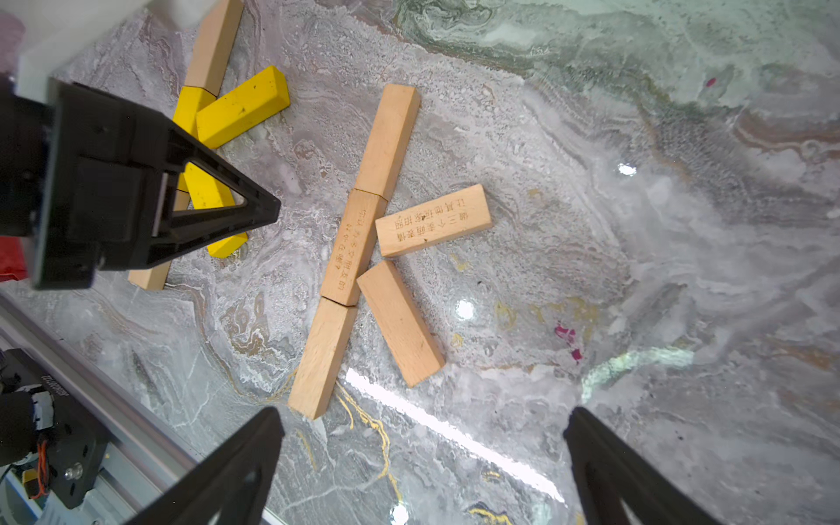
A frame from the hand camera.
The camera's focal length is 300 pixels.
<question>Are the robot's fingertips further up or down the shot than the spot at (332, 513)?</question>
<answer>up</answer>
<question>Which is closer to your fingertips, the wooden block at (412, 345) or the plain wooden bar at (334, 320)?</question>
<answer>wooden block</answer>
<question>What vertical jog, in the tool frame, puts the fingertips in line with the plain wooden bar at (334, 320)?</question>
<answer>down 40 mm</answer>
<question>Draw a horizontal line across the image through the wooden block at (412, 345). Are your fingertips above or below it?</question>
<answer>below</answer>
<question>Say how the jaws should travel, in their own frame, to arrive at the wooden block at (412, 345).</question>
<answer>left 6 mm; down 42 mm; forward 81 mm</answer>
